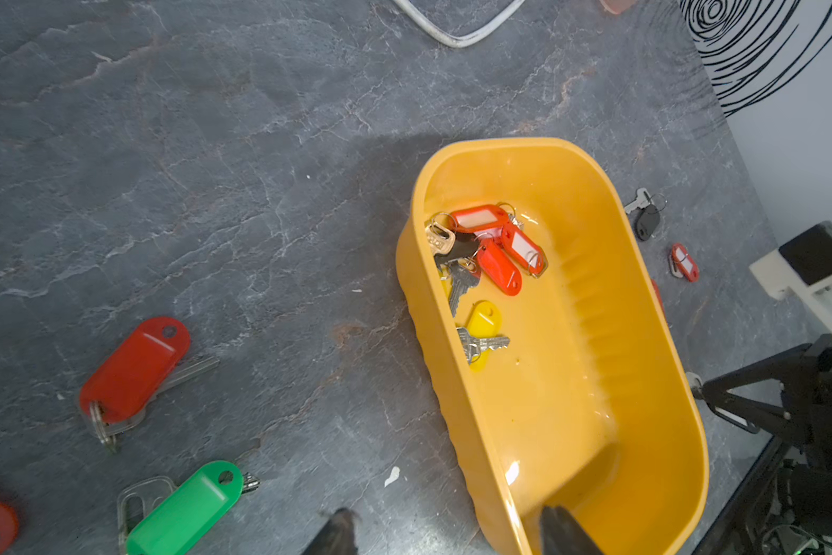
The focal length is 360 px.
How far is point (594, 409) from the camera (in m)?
0.283
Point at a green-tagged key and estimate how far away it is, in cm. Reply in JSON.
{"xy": [168, 533], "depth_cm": 15.3}
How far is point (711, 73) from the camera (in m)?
0.573
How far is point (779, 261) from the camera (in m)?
0.252
